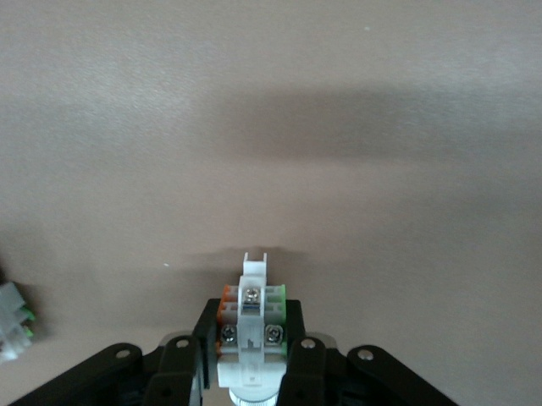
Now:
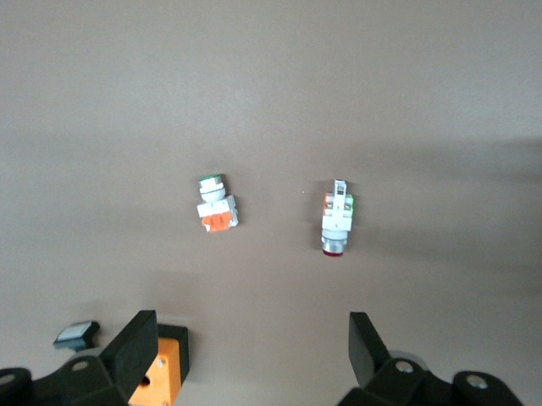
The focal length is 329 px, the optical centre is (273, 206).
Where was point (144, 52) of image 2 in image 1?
out of view
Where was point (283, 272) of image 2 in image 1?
out of view
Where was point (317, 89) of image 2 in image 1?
[160, 23]
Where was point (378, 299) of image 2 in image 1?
out of view
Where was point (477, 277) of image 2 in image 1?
[529, 393]
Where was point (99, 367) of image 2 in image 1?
on the gripper
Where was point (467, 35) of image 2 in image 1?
out of view
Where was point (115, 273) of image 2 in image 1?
out of view
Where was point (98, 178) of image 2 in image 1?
out of view
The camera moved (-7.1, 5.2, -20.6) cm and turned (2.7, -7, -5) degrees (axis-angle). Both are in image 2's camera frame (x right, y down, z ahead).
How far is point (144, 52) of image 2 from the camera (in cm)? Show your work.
In image 1: out of view, so can't triangulate
Estimated depth ≈ 36.7 cm
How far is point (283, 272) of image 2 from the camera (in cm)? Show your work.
In image 1: out of view, so can't triangulate
Estimated depth ≈ 40.9 cm
